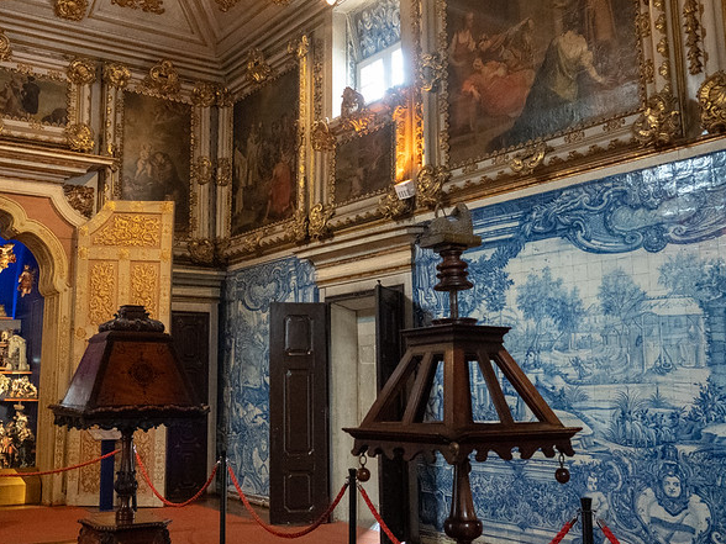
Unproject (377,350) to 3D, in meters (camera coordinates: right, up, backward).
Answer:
(0.15, -0.90, -9.66)

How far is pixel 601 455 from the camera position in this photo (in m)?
7.71

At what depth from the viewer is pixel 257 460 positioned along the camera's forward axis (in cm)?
1269

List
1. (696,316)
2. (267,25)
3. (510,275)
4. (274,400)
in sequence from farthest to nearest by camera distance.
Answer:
(267,25)
(274,400)
(510,275)
(696,316)

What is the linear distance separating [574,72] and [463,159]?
5.31 ft

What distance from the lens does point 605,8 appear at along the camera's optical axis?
26.8 ft

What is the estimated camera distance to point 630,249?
25.1 ft

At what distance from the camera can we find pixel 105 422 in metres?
5.86

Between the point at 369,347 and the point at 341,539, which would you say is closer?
the point at 341,539

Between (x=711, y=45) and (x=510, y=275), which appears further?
(x=510, y=275)

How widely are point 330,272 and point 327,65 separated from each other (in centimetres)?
297

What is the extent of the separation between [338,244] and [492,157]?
2593 millimetres

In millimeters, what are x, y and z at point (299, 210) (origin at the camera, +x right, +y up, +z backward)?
(-923, 890, -12033)

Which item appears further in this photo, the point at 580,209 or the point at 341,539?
the point at 341,539

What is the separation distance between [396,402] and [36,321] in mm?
11881

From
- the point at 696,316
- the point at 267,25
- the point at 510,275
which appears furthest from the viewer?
the point at 267,25

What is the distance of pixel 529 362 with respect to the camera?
8580 millimetres

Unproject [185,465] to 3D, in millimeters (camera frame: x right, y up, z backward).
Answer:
(-2792, -3045, -13098)

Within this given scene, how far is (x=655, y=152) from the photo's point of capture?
7.54 metres

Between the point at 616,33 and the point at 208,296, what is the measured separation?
8.09m

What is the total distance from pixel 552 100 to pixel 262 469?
7029mm

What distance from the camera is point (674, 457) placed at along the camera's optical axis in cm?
716

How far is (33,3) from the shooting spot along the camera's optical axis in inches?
491
